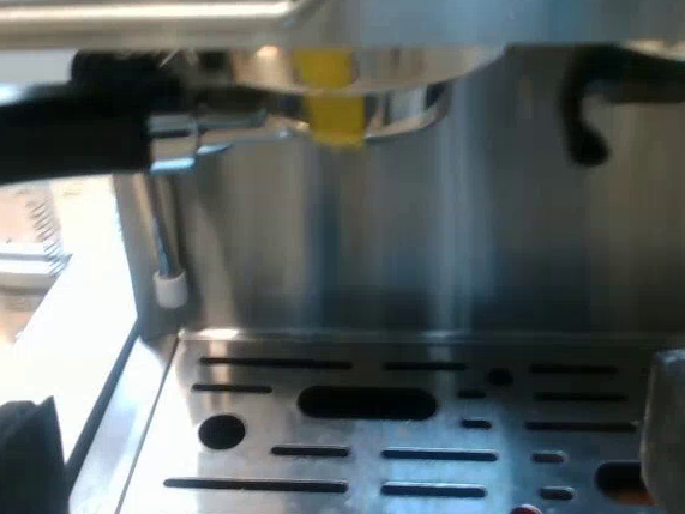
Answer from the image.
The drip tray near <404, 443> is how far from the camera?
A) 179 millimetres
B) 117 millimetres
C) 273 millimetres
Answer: C) 273 millimetres
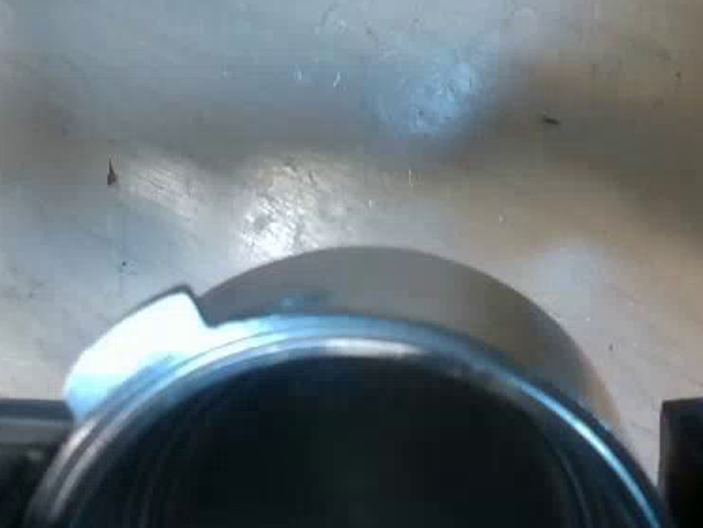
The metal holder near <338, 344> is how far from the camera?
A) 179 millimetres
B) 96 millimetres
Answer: B) 96 millimetres
